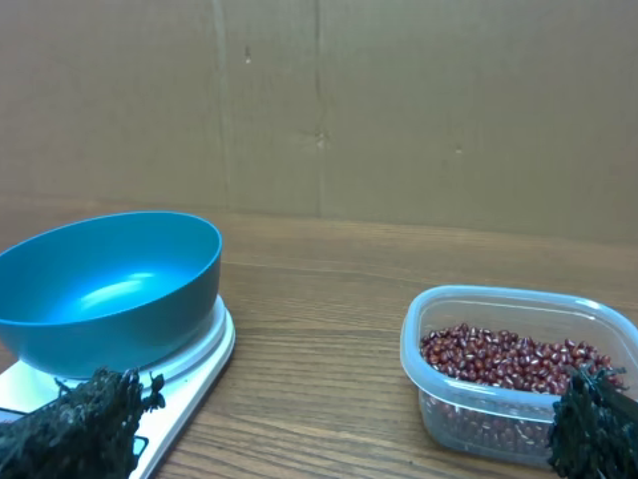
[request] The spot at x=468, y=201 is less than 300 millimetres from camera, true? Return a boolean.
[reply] false
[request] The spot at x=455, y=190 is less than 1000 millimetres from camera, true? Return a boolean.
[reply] true
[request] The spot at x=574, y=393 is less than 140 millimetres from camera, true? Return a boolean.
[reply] true
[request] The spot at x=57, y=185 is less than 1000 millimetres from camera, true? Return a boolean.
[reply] true
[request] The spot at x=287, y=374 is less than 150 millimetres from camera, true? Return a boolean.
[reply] false
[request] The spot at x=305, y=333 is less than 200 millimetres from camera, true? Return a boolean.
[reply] false
